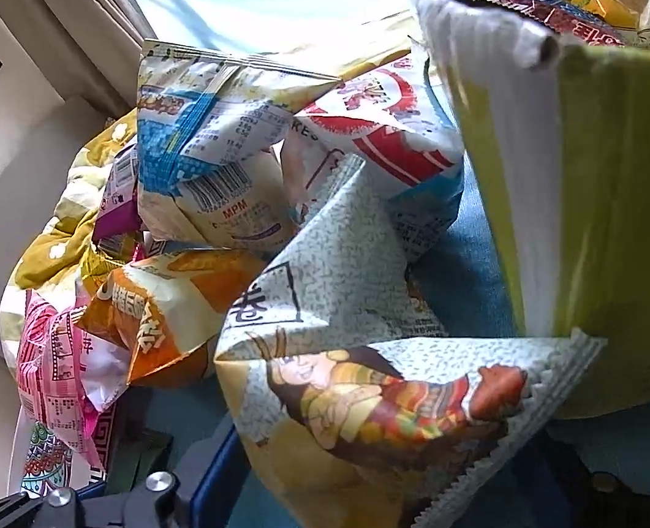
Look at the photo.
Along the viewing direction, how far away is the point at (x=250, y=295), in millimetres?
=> The depth is 89 millimetres.
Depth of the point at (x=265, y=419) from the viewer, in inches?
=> It's 2.7 inches away.
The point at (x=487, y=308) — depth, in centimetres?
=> About 14.3 centimetres from the camera.
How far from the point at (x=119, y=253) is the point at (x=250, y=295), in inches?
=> Approximately 10.3 inches.
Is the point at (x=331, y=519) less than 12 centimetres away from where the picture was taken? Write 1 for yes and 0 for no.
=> 1
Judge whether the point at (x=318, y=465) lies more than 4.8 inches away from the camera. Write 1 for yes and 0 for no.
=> 0
